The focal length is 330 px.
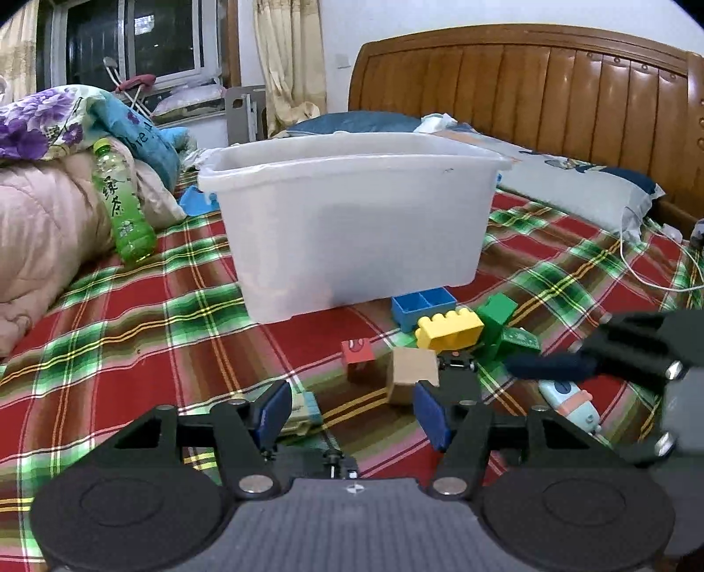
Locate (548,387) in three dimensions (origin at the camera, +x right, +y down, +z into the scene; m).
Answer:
(0.147, 0.056, 0.211)

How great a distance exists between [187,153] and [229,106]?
3.071 feet

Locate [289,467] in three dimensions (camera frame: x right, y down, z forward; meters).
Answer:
(-0.035, 0.085, 0.164)

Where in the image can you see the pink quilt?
[48,229]

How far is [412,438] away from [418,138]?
35.2 cm

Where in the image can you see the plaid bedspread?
[132,317]

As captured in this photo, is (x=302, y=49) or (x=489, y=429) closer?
(x=489, y=429)

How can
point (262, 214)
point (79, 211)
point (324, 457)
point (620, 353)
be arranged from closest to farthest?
1. point (620, 353)
2. point (324, 457)
3. point (262, 214)
4. point (79, 211)

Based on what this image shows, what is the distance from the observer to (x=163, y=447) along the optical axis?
6.7 centimetres

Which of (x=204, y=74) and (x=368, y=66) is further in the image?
(x=204, y=74)

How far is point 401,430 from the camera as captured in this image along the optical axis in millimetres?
197

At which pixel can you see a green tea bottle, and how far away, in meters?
[125,207], 0.370 meters

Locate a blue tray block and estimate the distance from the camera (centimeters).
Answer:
(423, 306), 26.2 centimeters

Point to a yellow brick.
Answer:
(449, 331)

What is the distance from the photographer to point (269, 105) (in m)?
1.728

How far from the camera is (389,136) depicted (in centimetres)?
36.5

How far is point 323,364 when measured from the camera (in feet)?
0.776

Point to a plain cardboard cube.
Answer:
(412, 374)

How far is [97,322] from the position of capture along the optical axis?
0.926 feet

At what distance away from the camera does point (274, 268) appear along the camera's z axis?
0.253 metres

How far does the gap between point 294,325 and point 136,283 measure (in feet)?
0.797

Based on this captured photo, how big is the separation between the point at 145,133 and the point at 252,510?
68.6 cm

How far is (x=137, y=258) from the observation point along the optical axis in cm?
39.6
